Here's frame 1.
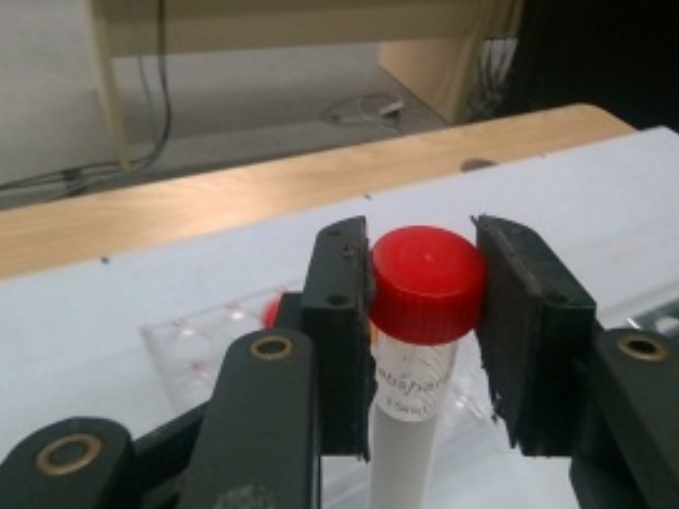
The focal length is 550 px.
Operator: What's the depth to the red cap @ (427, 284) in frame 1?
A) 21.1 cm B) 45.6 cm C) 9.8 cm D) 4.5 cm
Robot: C)
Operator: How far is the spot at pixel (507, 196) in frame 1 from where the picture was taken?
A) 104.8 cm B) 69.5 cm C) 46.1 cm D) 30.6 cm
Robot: C)
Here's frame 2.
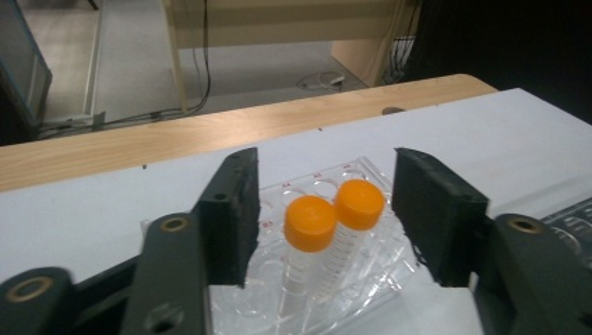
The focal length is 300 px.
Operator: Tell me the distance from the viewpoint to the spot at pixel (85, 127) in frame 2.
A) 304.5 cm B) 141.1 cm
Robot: B)
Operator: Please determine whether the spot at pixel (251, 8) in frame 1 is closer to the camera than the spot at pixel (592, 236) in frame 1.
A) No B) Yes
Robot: A)
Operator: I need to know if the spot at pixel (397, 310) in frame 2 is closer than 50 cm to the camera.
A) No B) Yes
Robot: B)
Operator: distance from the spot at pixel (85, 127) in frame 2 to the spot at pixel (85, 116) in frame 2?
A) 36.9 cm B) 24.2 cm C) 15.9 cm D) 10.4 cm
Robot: D)
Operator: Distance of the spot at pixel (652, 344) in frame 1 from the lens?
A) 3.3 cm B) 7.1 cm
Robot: B)
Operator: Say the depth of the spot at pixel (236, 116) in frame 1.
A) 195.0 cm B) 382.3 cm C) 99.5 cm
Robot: A)
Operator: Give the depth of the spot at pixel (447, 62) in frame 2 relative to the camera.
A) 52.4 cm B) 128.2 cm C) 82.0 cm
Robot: B)
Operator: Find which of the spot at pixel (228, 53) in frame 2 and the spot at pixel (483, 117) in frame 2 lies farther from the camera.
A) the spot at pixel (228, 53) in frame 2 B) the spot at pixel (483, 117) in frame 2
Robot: A)
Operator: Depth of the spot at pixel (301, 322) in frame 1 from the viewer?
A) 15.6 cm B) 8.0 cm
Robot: B)
